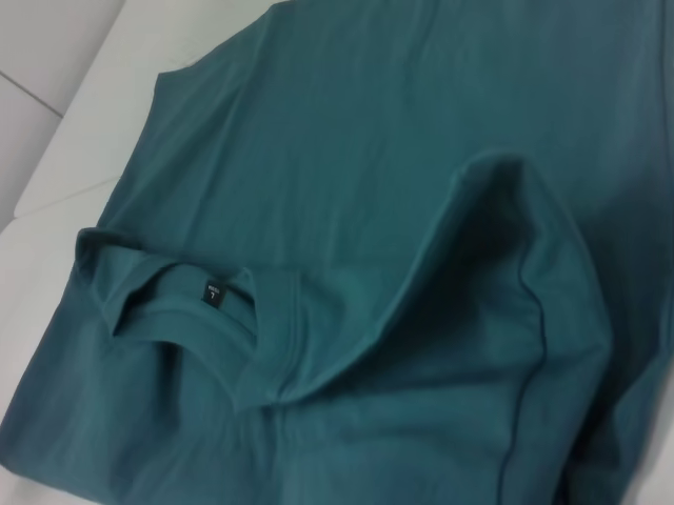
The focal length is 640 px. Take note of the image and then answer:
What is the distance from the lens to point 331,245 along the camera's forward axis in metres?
0.375

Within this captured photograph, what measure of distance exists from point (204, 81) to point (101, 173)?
187mm

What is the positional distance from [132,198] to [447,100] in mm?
349

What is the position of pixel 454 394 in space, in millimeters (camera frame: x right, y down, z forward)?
(46, 56, 262)

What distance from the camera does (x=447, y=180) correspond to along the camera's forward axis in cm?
33.9

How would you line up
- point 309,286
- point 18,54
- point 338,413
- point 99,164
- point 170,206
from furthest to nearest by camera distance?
point 18,54
point 99,164
point 170,206
point 309,286
point 338,413

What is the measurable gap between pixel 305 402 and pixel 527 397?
0.379 ft

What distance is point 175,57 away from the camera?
76.8cm

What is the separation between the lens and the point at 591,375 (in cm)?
23.3

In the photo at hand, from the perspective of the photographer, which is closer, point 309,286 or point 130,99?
point 309,286

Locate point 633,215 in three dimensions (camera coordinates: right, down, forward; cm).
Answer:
(11.7, -1.7, 25.8)

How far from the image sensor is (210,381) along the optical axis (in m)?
0.385

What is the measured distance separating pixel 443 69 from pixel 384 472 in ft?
0.788

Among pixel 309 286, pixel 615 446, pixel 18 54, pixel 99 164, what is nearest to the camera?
pixel 615 446

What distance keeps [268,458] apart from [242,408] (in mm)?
31

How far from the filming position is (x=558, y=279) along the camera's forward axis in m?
0.252

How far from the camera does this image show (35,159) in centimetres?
94.2

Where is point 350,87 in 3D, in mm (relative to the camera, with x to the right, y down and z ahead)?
(5, -119, 450)

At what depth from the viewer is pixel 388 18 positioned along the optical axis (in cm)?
46.1

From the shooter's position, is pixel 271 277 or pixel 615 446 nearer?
pixel 615 446

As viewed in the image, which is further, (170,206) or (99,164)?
(99,164)

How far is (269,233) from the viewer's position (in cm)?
42.8

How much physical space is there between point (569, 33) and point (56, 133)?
83.1 centimetres
